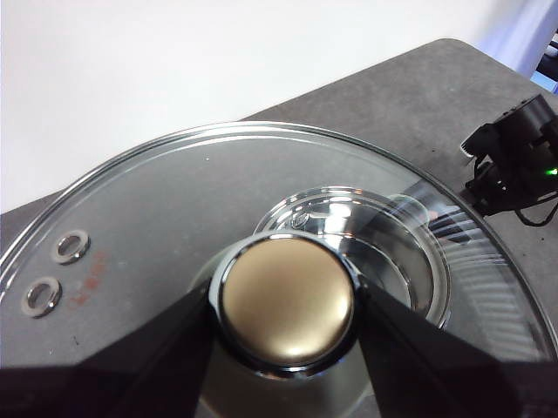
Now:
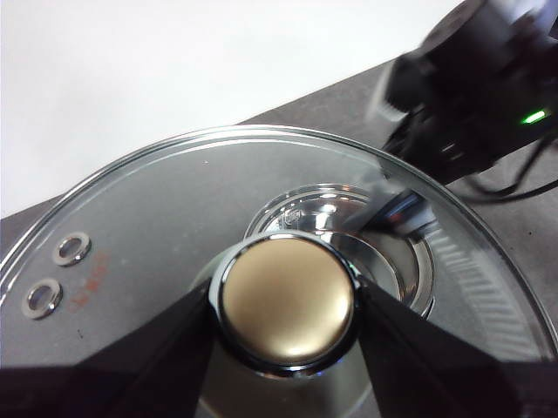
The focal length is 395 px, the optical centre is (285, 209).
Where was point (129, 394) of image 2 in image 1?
on the gripper
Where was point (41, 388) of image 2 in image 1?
on the gripper
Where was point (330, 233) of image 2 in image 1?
[339, 238]
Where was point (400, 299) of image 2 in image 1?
[409, 306]
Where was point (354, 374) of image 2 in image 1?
moved
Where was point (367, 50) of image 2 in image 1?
[376, 45]
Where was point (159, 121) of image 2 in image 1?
[160, 116]
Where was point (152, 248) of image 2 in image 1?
[152, 248]
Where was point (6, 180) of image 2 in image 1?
[2, 175]
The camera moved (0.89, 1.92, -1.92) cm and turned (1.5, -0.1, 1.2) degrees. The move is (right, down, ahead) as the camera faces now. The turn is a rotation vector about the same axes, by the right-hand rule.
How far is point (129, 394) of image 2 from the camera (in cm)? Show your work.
Same point in image 1: it moves with the camera, so can't triangulate
Depth ≈ 6.8 cm
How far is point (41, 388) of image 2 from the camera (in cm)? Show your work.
Same point in image 1: it moves with the camera, so can't triangulate
Depth ≈ 5.3 cm
